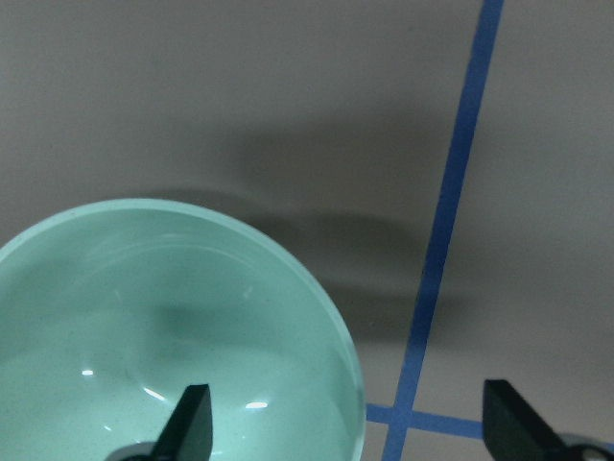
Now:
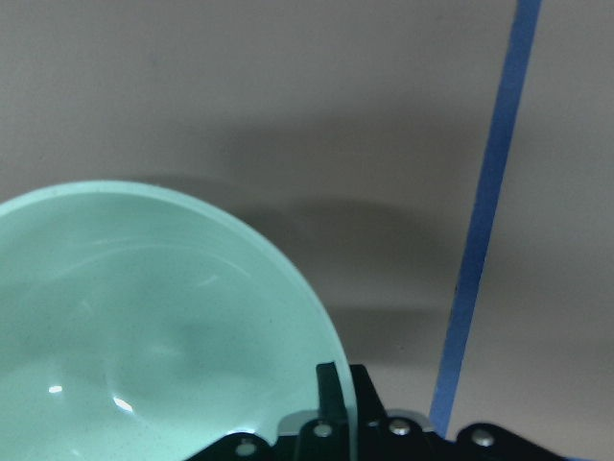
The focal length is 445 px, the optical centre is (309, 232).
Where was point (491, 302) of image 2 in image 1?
[454, 285]
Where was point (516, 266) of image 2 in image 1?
[476, 253]
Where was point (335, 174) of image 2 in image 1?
[315, 167]
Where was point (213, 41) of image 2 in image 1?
[207, 46]
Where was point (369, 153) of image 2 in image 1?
[346, 149]
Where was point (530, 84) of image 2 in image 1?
[489, 90]
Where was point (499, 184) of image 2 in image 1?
[461, 179]
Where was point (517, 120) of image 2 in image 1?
[478, 122]
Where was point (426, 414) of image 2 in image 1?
[394, 387]
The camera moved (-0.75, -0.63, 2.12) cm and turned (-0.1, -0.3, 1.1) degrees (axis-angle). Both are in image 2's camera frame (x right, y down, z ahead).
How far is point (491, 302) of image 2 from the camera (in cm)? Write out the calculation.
Same point in image 1: (454, 285)
Lens distortion: small
Without the rotation = (454, 285) rotated by (0.1, 0.3, -1.1) degrees = (458, 281)
Shift in x = 458 - 491 = -33 px
Pixels from centre = 458 - 309 = 149 px
Depth = (focal length · move right - pixels from centre · move ahead) / shift = (445 · (-0.75) - 149 · 2.12) / (-33) = (-333.75 - 315.88) / (-33) = -649.63 / (-33) = 19.7 cm
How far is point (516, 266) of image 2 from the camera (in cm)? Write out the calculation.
Same point in image 1: (476, 253)
Lens distortion: small
Without the rotation = (476, 253) rotated by (0.1, 0.3, -1.1) degrees = (479, 249)
Shift in x = 479 - 516 = -37 px
Pixels from centre = 479 - 309 = 170 px
Depth = (focal length · move right - pixels from centre · move ahead) / shift = (445 · (-0.75) - 170 · 2.12) / (-37) = (-333.75 - 360.4) / (-37) = -694.15 / (-37) = 18.8 cm
